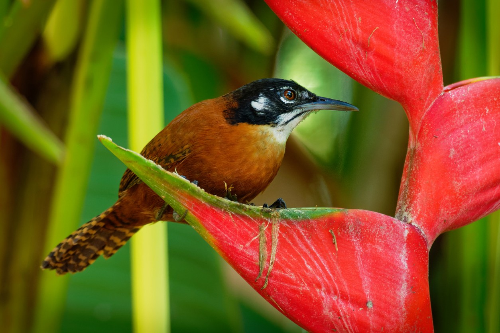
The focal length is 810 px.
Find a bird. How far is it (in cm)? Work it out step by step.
Pixel: (201, 158)
Endpoints: (43, 268), (308, 91)
Size in pixels = sqrt((308 - 43)^2 + (268 - 91)^2) = 319 px
Physical size: about 12.3 cm
Distance = focal length * physical size / size in pixels = 810 * 12.3 / 319 = 31.2 cm
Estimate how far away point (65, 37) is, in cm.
36.5
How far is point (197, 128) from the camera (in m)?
0.308
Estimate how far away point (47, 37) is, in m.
0.369
